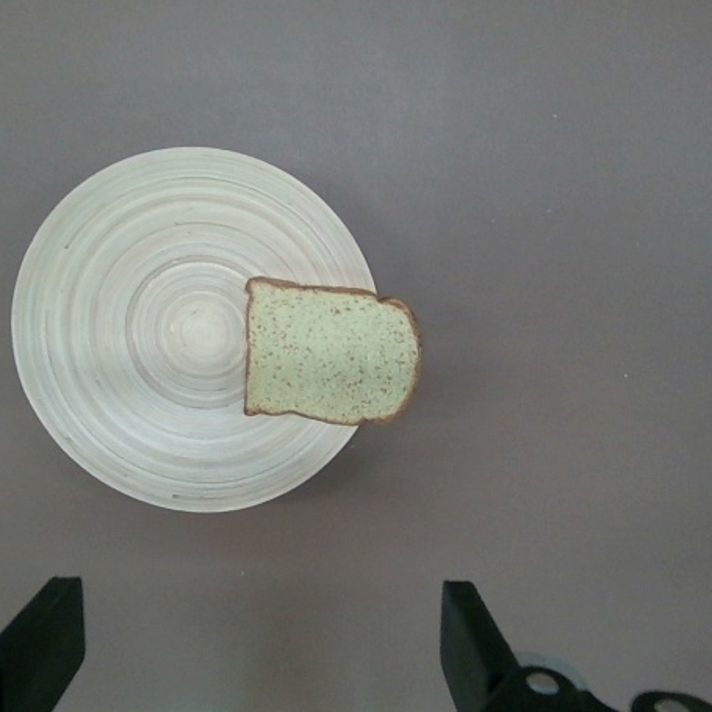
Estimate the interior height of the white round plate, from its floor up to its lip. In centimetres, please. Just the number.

2.9

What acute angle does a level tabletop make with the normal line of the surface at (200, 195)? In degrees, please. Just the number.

69

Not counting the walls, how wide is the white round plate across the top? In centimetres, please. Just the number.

27.5

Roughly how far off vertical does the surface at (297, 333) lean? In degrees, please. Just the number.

72

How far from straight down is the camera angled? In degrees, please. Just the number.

13

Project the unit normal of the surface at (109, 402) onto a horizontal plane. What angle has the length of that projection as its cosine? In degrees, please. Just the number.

72

